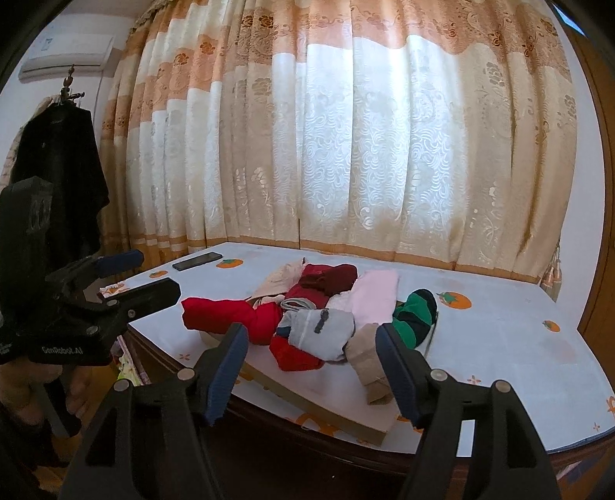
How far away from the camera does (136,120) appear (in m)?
1.00

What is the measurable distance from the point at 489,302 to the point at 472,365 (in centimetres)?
24.7

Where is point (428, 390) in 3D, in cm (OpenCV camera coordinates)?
(4.3, 4.9, 6.6)

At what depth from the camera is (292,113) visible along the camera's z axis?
0.67 metres

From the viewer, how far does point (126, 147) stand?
108.3 centimetres

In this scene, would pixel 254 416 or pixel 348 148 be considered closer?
pixel 254 416

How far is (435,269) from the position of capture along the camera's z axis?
24.37 inches

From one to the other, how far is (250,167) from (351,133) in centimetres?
36.8

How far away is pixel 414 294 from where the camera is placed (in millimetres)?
348

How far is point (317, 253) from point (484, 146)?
23.94 inches

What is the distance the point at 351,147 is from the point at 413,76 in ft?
0.95

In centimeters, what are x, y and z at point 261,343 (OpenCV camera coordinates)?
(-6.7, 13.4, 31.9)

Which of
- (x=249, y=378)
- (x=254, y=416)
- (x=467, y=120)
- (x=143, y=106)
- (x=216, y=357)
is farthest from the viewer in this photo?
(x=143, y=106)

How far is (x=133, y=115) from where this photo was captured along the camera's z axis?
100.4cm

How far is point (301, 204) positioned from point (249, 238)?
272 millimetres

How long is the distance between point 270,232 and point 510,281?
32.47 inches

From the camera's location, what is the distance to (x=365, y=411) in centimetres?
20.9

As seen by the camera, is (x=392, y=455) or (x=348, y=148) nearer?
(x=392, y=455)

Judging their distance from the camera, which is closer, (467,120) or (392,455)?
(392,455)

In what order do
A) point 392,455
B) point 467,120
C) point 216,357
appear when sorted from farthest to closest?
point 467,120 > point 392,455 > point 216,357

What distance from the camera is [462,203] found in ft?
1.80

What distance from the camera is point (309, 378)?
0.27 m

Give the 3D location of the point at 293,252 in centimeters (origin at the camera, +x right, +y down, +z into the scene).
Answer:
(-4.5, 0.9, 78.6)
